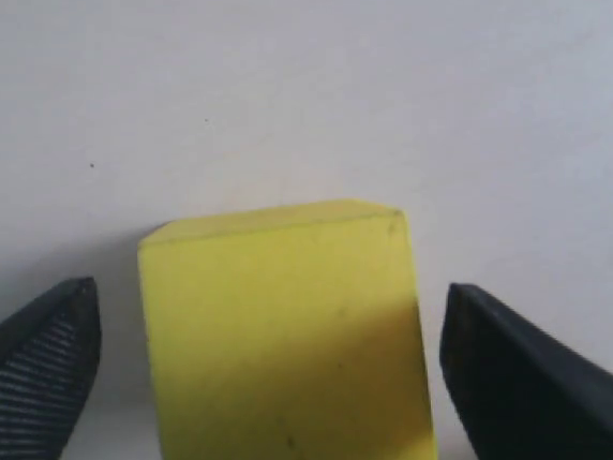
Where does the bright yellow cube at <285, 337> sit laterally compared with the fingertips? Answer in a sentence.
I need to move sideways to line up with the bright yellow cube at <285, 337>, and the move is 1 mm right.
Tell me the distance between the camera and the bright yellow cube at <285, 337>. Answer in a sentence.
Measured from the camera, the bright yellow cube at <285, 337> is 111 mm away.
